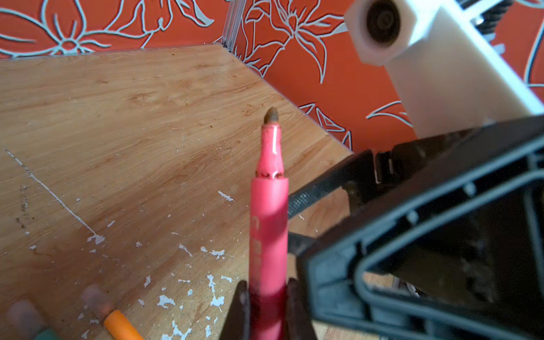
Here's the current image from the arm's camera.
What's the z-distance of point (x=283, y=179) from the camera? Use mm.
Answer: about 87 millimeters
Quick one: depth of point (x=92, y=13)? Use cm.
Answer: about 44.7 centimeters
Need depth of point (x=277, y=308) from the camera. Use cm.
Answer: about 8.3 centimeters
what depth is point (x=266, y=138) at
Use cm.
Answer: about 8.8 centimeters
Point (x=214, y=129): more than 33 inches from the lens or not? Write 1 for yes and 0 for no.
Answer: 0
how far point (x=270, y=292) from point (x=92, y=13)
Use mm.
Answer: about 621 millimeters
